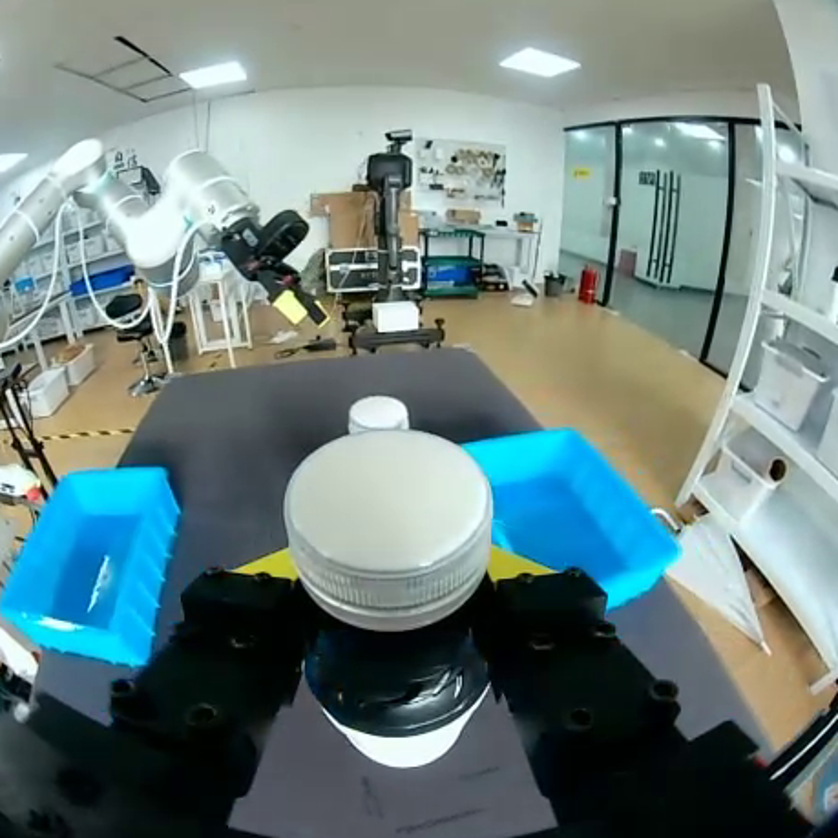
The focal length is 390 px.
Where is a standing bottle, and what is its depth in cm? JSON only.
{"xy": [380, 413], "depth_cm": 25.5}
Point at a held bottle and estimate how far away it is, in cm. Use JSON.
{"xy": [391, 528], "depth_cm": 7.1}
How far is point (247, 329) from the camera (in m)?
2.80
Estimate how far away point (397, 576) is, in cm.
6.5
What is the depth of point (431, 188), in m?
3.93
